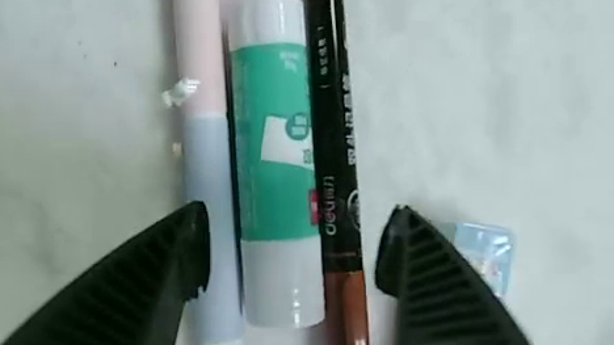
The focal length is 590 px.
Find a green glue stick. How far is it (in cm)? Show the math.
Pixel: (268, 40)
Edges: (236, 164), (313, 159)
Apparent size = √((313 − 236)² + (164 − 159)²) = 77 px
Real size ≈ 2.0 cm
Depth = focal length × real size / apparent size = 590 × 2.0 / 77 = 15.3 cm
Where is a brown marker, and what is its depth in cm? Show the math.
Pixel: (335, 151)
Edges: (316, 163), (355, 160)
Apparent size = √((355 − 316)² + (163 − 160)²) = 39 px
Real size ≈ 1.0 cm
Depth = focal length × real size / apparent size = 590 × 1.0 / 39 = 15.1 cm
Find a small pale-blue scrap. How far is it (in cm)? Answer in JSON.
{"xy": [486, 244], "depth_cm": 15.2}
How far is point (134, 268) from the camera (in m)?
0.11
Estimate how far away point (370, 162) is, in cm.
16.4
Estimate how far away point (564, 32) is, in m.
0.17
